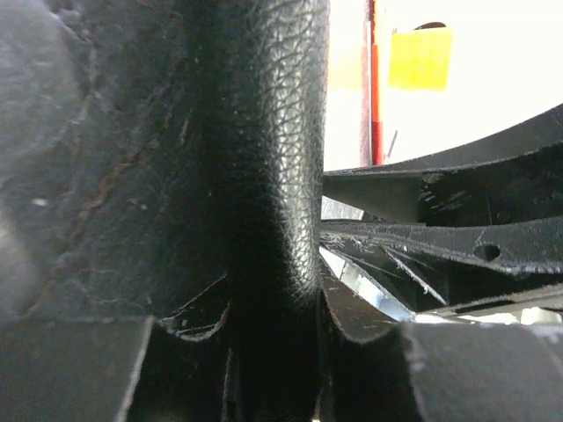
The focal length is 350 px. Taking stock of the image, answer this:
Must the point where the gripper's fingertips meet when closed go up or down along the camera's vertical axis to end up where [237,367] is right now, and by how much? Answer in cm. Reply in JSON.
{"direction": "down", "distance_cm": 2.2}

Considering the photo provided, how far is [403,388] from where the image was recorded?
0.118 ft

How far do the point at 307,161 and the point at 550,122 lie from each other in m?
0.140

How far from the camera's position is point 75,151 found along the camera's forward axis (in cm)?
7.7

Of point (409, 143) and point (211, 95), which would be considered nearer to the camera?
point (211, 95)

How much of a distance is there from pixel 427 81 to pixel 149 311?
0.509 m

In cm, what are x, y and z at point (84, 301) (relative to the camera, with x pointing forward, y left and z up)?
(8.4, 5.0, -2.2)

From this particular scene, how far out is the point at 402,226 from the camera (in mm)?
156

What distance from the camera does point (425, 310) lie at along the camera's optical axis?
0.598ft

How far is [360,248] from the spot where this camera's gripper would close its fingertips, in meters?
0.044

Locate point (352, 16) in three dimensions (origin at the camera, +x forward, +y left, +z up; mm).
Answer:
(299, -57, 171)

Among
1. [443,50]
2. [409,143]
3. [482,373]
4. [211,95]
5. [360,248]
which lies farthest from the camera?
[409,143]

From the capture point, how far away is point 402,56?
48.9cm

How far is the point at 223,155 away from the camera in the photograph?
0.068m

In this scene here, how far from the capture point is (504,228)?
0.141 meters

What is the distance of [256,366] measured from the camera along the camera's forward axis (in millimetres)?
92

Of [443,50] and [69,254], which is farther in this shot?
[443,50]

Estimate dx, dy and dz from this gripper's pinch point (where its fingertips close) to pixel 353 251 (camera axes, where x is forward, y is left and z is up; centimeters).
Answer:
(2.7, -3.6, -0.2)

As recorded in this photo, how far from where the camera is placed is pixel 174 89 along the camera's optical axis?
0.105 meters

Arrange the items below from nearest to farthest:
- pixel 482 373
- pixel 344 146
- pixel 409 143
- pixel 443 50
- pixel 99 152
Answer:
pixel 482 373
pixel 99 152
pixel 344 146
pixel 443 50
pixel 409 143

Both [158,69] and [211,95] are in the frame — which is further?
[158,69]

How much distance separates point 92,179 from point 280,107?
0.166 ft

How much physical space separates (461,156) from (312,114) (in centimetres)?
12.7

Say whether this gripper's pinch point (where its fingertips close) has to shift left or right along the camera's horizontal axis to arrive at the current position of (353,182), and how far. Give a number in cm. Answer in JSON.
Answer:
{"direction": "right", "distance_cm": 3.7}

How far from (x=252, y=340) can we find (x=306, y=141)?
53 millimetres

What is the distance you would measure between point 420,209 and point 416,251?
1.54 inches

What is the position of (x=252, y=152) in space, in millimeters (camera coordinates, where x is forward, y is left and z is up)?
(66, 7, 11)
